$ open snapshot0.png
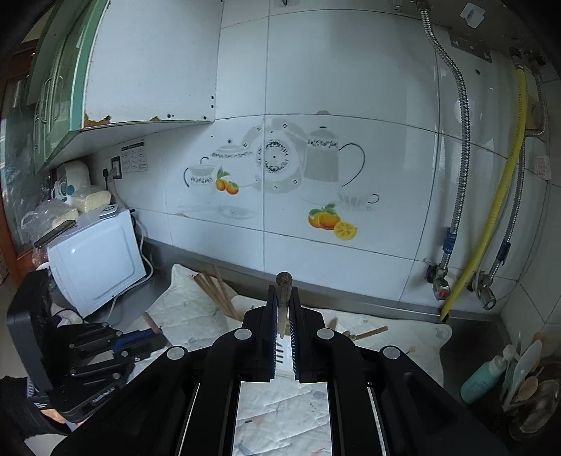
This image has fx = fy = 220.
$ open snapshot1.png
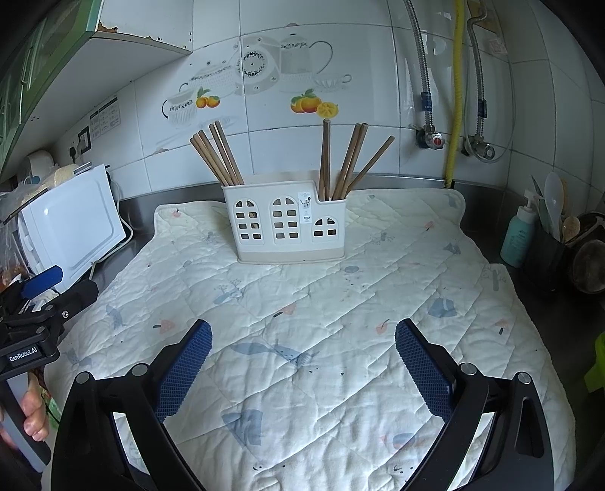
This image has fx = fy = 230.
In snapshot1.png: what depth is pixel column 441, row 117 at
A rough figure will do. 38 centimeters.
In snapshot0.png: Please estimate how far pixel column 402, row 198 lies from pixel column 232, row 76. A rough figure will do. Roughly 43 centimeters.
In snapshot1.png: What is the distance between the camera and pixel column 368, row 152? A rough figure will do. Looks like 45 centimeters.
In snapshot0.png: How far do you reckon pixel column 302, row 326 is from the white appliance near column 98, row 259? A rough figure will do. That's roughly 65 centimeters.
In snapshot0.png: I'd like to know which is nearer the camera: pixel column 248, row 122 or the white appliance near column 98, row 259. That would be pixel column 248, row 122.
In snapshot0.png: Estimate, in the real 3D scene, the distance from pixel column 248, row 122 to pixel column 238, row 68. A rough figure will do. Somewhere around 14 centimeters.
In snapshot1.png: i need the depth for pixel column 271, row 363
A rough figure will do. Pixel column 271, row 363 sits about 24 centimeters away.
